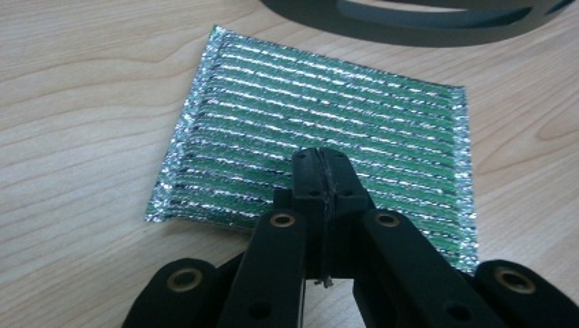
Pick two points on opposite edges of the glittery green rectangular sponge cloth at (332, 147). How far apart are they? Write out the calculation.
Actual span ~ 14.0 cm
Endpoints: (178, 123), (470, 169)
Span in pixels = sqrt((470 - 178)**2 + (169 - 123)**2) = 296 px
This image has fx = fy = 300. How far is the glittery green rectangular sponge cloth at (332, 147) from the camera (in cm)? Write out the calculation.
Depth = focal length * actual span / span in pixels = 300 * 14.0 / 296 = 14.2 cm
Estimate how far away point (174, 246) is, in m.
0.115
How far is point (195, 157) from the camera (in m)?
0.125
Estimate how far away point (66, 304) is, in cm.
10.3
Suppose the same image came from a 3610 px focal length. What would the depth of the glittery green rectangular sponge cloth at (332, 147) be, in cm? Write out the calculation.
Depth = focal length * actual span / span in pixels = 3610 * 14.0 / 296 = 170.7 cm
